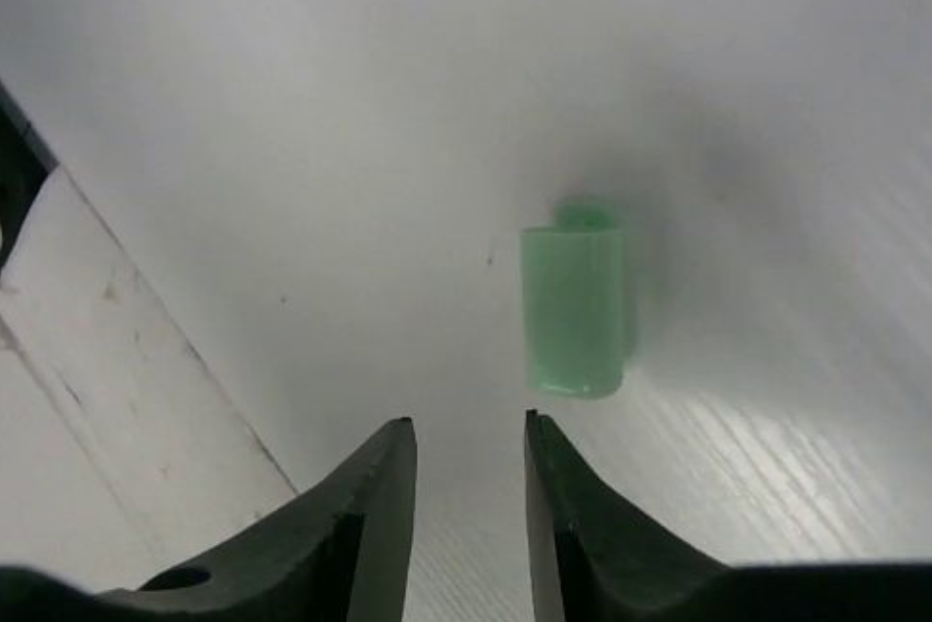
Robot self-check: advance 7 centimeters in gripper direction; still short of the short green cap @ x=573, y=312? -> No
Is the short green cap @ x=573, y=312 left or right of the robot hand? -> Right, no doubt.
